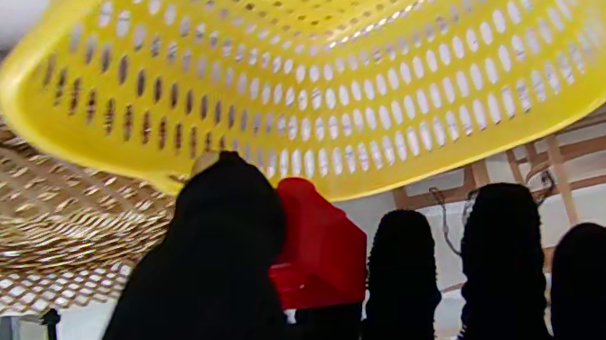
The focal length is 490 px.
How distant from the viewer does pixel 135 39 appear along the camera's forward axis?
0.192m

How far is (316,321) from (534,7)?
14.6cm

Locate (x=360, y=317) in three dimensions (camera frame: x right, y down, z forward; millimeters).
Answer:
(16, 40, 129)

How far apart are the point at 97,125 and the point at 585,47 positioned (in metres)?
0.169

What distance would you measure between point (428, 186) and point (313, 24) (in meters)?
0.486

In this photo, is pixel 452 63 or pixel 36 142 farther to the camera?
pixel 452 63

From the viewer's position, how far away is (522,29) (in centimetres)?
19.3

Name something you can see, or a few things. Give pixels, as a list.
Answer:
- block (315, 243)

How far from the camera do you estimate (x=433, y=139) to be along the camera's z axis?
224 millimetres

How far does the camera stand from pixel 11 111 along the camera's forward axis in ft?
0.470

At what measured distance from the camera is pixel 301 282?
113 millimetres

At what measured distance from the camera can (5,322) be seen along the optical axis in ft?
5.798

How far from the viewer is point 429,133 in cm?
22.5

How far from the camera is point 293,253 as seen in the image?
0.353ft

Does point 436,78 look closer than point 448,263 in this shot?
Yes

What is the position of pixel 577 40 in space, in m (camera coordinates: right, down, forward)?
(0.099, -0.047, 0.171)

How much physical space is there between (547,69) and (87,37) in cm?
16.2

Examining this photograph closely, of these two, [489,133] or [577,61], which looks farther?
[489,133]
